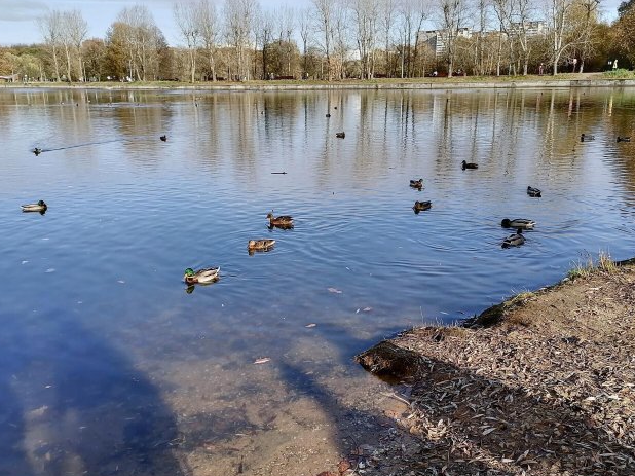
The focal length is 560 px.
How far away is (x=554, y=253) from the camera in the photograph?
41.6 ft

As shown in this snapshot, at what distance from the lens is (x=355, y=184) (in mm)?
19936

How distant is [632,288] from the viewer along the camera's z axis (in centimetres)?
924

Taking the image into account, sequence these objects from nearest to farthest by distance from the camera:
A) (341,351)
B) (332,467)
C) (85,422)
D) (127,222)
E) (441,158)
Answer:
(332,467), (85,422), (341,351), (127,222), (441,158)

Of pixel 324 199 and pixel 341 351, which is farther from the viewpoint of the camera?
pixel 324 199

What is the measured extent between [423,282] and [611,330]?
3.76 meters

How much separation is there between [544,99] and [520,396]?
58770 mm

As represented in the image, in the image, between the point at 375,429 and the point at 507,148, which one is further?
the point at 507,148

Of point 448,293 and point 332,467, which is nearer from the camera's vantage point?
point 332,467

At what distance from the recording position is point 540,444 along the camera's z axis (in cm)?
530

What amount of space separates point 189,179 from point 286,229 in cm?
799

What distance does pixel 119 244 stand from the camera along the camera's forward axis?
44.2 ft

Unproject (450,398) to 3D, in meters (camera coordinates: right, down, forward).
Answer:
(1.50, 1.81, 6.42)

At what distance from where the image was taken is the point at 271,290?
1063cm

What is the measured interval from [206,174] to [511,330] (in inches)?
635

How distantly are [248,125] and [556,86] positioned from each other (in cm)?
5594

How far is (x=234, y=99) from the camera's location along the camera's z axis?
69601 millimetres

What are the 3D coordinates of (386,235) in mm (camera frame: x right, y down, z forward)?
(1710, -53, 13952)

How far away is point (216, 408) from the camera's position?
22.4 ft

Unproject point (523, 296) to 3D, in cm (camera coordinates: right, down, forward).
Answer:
(341, 97, 944)

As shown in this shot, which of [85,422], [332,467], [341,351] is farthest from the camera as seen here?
[341,351]

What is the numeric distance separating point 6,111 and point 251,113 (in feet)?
81.1

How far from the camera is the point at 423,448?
5590mm
